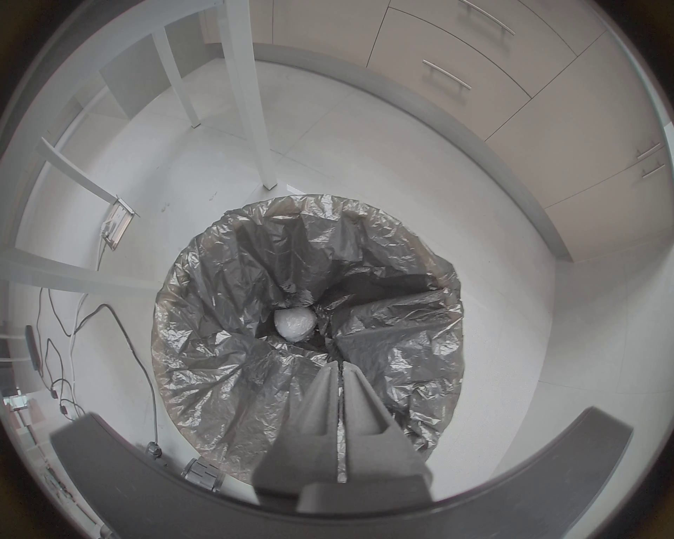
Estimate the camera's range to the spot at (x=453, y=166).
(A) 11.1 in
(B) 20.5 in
(B) 20.5 in
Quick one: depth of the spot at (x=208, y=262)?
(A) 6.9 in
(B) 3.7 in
(B) 3.7 in
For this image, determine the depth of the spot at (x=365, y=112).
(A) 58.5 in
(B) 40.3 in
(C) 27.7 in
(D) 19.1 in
(D) 19.1 in
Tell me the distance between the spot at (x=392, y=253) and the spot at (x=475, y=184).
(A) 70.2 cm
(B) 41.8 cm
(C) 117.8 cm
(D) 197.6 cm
(A) 70.2 cm
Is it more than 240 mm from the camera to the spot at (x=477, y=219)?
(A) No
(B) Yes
(B) Yes
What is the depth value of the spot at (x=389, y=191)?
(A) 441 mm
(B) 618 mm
(A) 441 mm
